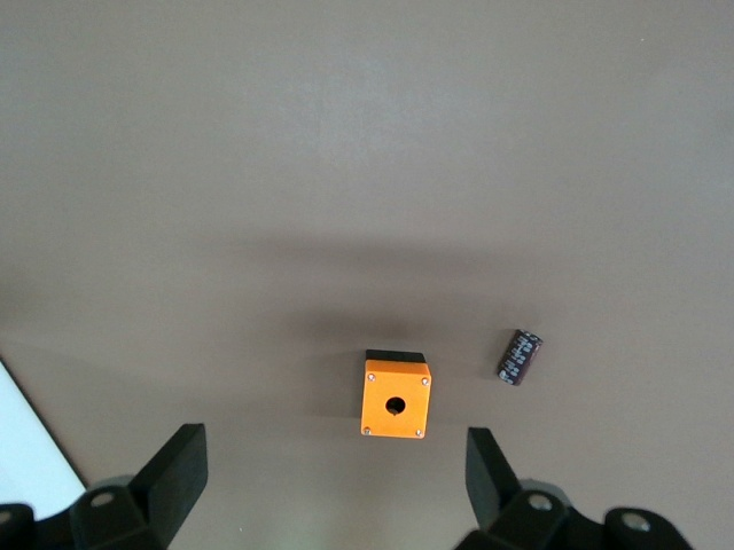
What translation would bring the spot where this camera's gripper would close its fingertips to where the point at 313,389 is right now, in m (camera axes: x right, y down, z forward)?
(-0.058, 0.079, 0.382)

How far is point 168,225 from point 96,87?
158 mm

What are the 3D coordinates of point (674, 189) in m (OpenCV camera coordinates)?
(0.341, -0.097, 0.491)

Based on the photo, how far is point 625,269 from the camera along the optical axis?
512 millimetres

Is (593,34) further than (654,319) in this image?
No

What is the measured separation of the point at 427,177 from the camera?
487 mm

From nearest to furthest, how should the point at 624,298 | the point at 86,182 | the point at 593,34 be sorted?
the point at 593,34, the point at 86,182, the point at 624,298

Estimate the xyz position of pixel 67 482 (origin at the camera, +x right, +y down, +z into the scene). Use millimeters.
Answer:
(-386, 263, 560)

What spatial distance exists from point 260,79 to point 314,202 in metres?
0.138

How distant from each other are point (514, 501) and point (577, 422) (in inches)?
20.53

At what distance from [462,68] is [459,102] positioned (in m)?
0.034

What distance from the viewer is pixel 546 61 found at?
18.09 inches

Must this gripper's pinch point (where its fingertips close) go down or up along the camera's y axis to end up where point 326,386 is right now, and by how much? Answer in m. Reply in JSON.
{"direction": "down", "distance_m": 0.075}

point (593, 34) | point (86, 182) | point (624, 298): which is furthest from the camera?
point (624, 298)

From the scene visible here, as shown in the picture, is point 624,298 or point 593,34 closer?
point 593,34

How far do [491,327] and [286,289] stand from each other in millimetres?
246

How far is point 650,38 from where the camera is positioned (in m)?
0.455

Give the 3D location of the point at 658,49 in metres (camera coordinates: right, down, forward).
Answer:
(0.301, -0.237, 0.457)

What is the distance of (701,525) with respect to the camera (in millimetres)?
595

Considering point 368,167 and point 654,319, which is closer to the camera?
point 368,167

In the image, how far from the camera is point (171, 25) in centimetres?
45.0

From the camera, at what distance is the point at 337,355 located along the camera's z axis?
536 mm

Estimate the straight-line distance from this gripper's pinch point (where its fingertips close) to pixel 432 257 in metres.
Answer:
0.364

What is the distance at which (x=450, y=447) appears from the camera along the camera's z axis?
1.857 feet

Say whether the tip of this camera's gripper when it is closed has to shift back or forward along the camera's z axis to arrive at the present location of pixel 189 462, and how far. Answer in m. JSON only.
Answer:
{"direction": "back", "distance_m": 0.028}

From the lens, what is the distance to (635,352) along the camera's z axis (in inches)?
21.11

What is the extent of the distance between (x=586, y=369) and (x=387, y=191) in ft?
1.072
